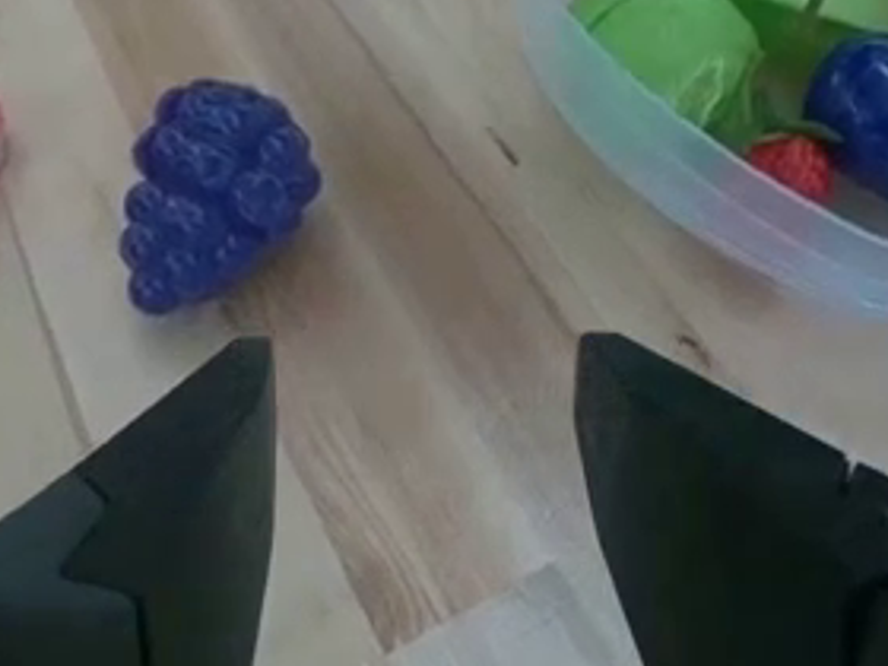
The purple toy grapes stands 46 millimeters high.
